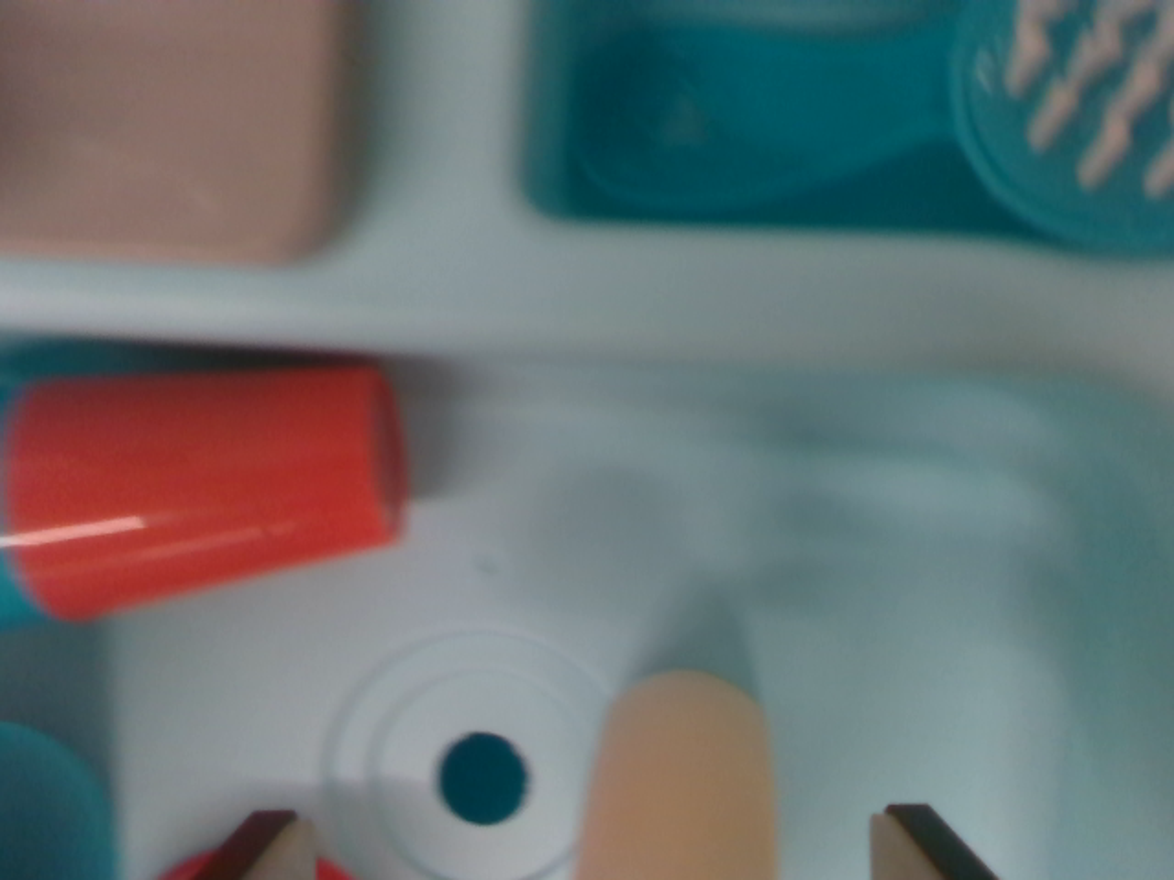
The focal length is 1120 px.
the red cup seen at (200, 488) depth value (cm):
17
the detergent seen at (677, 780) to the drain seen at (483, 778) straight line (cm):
6
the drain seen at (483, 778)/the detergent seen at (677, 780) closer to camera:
detergent
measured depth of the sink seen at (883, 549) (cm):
20
